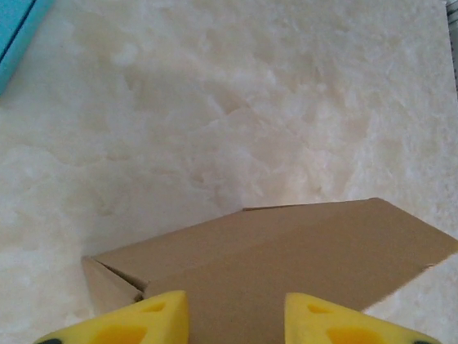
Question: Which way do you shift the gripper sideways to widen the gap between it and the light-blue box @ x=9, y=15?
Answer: right

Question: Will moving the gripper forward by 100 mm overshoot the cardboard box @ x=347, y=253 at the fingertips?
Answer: yep

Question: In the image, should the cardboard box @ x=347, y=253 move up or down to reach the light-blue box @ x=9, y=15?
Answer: up

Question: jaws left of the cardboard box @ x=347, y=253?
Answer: yep

